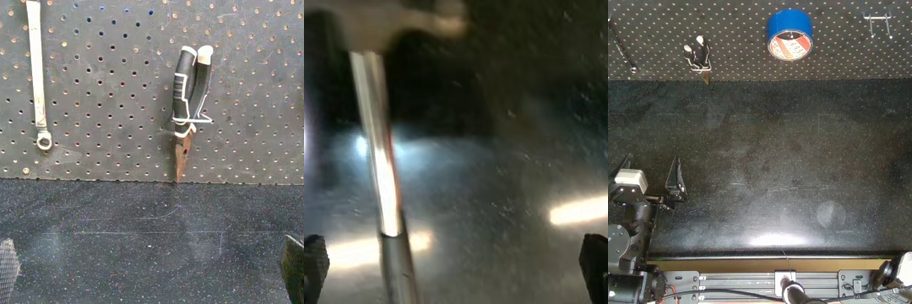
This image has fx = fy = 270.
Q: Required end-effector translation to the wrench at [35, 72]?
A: 0.131 m to the left, 0.020 m up and 0.226 m forward
